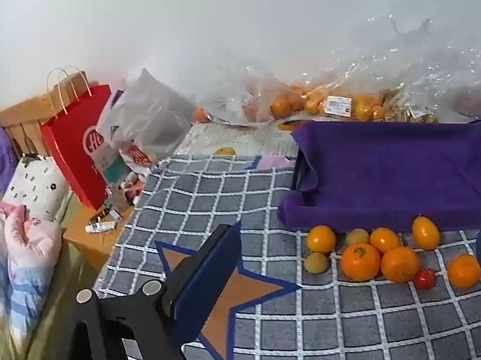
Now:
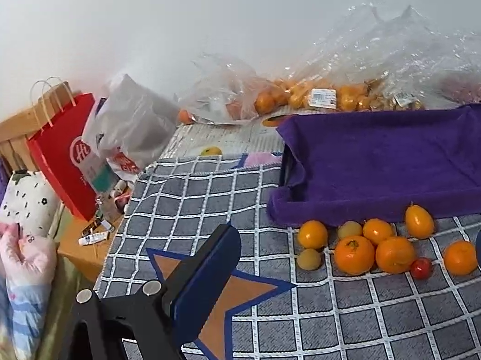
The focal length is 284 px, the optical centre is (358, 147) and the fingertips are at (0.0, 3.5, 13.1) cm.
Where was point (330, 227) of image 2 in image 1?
[338, 233]
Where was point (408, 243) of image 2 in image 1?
[413, 253]
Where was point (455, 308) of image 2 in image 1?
[454, 319]
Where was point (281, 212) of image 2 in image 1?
[291, 216]
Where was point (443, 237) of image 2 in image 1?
[448, 249]
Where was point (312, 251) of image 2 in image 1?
[319, 255]
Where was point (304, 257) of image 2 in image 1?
[311, 261]
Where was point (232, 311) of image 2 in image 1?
[236, 308]
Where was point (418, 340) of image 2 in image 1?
[416, 347]
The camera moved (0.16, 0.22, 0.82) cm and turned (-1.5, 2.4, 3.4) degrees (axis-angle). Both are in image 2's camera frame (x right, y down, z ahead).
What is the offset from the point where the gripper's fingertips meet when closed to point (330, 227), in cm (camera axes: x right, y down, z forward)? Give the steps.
Match in image 1: (338, 233)
Lens distortion: small
Corrected for the turn = (338, 233) rotated by (1.5, -2.4, -3.4) degrees = (331, 227)
Disparity in x = 331 - 330 = 1 px, too small to triangulate
Depth by eye ≈ 33.2 cm
Right of the camera ≈ -3.4 cm
Down from the camera ≈ 9.7 cm
From the fingertips = (right, down, depth) - fingertips = (-3.4, 9.7, 33.2) - (0.0, 3.5, 13.1) = (-3.4, 6.2, 20.1) cm
Between the fingers? no
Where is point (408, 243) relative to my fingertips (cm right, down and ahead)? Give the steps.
Match in image 1: (413, 253)
Lens distortion: small
Corrected for the turn = (413, 253) rotated by (1.5, -2.4, -3.4) degrees = (406, 241)
Disparity in x = 406 - 408 = -2 px, too small to triangulate
Depth by eye ≈ 28.1 cm
Right of the camera ≈ 5.1 cm
Down from the camera ≈ 9.9 cm
From the fingertips = (right, down, depth) - fingertips = (5.1, 9.9, 28.1) - (0.0, 3.5, 13.1) = (5.1, 6.4, 15.0) cm
Between the fingers? no
